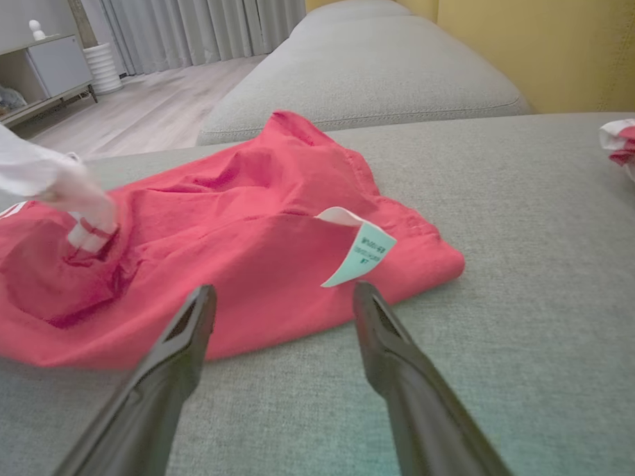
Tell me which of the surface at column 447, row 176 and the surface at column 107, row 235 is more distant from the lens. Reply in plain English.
The surface at column 447, row 176, I'd say.
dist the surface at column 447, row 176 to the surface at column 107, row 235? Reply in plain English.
They're about 229mm apart.
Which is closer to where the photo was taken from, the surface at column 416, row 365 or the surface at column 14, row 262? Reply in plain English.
Pretty sure it's the surface at column 416, row 365.
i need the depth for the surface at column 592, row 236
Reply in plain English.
Looks like 196mm.
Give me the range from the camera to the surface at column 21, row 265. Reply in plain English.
It's about 171mm away.
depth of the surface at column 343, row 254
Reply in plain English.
It's 164mm away.
